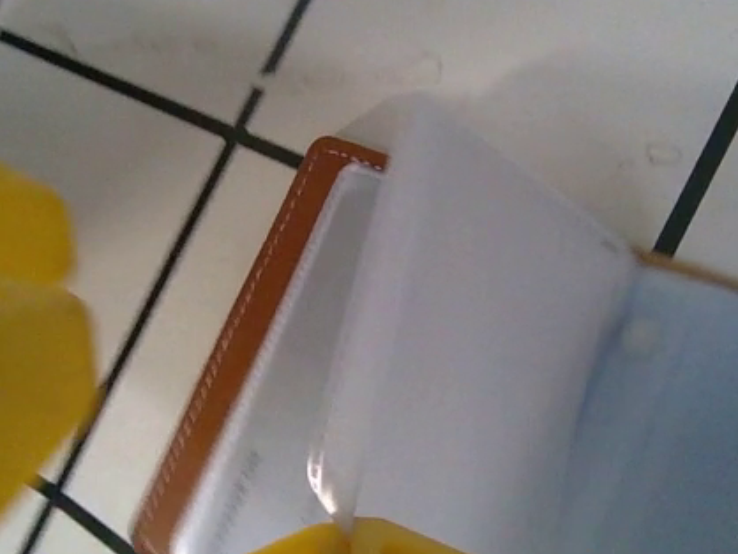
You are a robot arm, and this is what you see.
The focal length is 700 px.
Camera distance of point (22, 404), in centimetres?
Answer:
6.9 centimetres
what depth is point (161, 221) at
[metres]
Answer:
0.173 metres
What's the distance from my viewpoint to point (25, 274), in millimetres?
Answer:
113 millimetres
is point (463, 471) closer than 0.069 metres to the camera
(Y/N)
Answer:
N
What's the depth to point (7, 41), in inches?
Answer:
7.9 inches
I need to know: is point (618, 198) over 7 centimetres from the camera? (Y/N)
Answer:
Y
